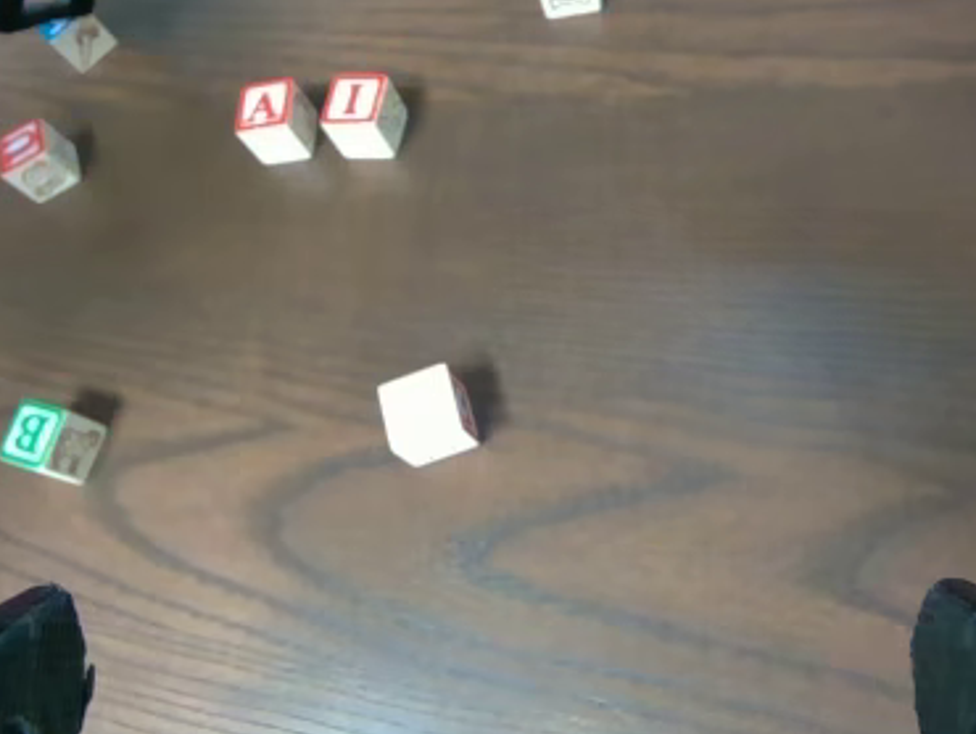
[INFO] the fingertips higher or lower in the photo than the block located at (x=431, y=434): lower
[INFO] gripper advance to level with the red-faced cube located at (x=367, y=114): 349 millimeters
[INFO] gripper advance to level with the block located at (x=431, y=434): 227 millimeters
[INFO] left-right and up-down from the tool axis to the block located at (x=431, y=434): left 23 millimeters, down 109 millimeters
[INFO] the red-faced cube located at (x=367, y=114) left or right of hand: left
